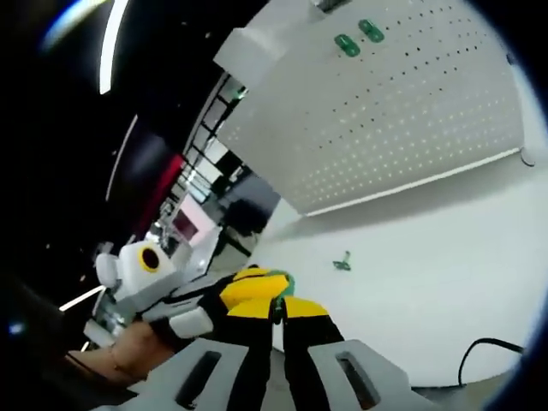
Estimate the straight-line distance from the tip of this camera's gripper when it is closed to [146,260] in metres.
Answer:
0.139

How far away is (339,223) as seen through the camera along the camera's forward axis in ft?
1.454

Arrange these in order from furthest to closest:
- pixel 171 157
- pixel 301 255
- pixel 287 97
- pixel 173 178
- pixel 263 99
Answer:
pixel 173 178
pixel 171 157
pixel 301 255
pixel 263 99
pixel 287 97

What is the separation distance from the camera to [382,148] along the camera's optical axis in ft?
0.978

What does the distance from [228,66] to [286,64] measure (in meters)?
2.920

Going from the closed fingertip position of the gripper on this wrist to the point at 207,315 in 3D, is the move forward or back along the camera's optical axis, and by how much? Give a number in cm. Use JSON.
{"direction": "back", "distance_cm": 1.8}

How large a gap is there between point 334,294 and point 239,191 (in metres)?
2.516

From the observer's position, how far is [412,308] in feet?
0.598

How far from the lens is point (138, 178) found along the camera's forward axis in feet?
2.118

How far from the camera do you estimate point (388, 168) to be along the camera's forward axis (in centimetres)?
32.4

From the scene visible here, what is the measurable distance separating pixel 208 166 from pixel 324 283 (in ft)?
18.181

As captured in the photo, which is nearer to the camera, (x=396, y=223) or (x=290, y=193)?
(x=396, y=223)

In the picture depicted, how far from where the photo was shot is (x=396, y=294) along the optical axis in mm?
218

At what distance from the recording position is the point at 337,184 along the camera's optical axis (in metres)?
0.423

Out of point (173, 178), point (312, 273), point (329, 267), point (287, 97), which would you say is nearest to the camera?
point (287, 97)

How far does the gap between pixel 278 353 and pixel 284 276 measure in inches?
11.90

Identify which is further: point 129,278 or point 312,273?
point 312,273

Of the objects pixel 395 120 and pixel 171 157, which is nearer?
pixel 395 120

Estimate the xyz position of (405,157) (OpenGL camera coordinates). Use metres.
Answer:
(0.256, 0.108, -0.285)

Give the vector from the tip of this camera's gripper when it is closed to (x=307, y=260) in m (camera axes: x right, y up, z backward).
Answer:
(0.065, -0.067, -0.314)

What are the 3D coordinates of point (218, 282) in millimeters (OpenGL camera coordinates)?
(-54, -65, -153)

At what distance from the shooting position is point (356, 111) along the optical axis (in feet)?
0.877

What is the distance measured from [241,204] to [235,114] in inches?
98.09

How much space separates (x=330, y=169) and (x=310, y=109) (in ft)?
0.489

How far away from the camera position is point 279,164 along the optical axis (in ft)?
1.498

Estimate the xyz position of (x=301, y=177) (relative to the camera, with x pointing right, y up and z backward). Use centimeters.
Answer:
(6.3, 8.9, -45.9)

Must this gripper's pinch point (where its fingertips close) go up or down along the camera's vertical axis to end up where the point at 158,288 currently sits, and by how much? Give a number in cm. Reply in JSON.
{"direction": "down", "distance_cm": 1.9}
